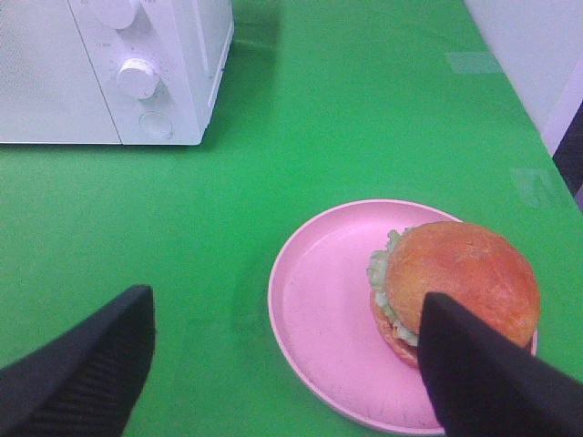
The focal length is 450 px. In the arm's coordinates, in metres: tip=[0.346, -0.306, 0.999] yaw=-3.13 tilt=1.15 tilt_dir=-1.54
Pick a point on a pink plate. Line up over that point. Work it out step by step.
Pink plate: pixel (319, 301)
Where the gripper would land: below the image
Offset right in the image: about 0.024 m
Offset up in the image: about 0.151 m
Image right, in the arm's axes = (cos(yaw), sin(yaw)) = (cos(-3.13), sin(-3.13)) = (-1.000, -0.012)
Image up, in the arm's axes = (-sin(yaw), cos(yaw)) = (0.012, -1.000)
Move = offset right * image right + offset up * image up = 0.024 * (-1.000, -0.012) + 0.151 * (0.012, -1.000) = (-0.022, -0.151) m
New position = tip + move = (0.346, -0.306) + (-0.022, -0.151) = (0.324, -0.457) m
Distance to move = sqrt((-0.022)^2 + (-0.151)^2) = 0.153 m
Already lined up (within 0.02 m)? 0.153 >= 0.02, so no
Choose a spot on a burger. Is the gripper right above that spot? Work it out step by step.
Burger: pixel (460, 278)
Where the gripper would land: below the image
Offset right in the image: about 0.104 m
Offset up in the image: about 0.103 m
Image right, in the arm's axes = (cos(yaw), sin(yaw)) = (cos(-3.13), sin(-3.13)) = (-1.000, -0.012)
Image up, in the arm's axes = (-sin(yaw), cos(yaw)) = (0.012, -1.000)
Move = offset right * image right + offset up * image up = 0.104 * (-1.000, -0.012) + 0.103 * (0.012, -1.000) = (-0.103, -0.104) m
New position = tip + move = (0.346, -0.306) + (-0.103, -0.104) = (0.243, -0.410) m
Distance to move = sqrt((-0.103)^2 + (-0.104)^2) = 0.146 m
Lined up (within 0.02 m)? 0.146 >= 0.02, so no
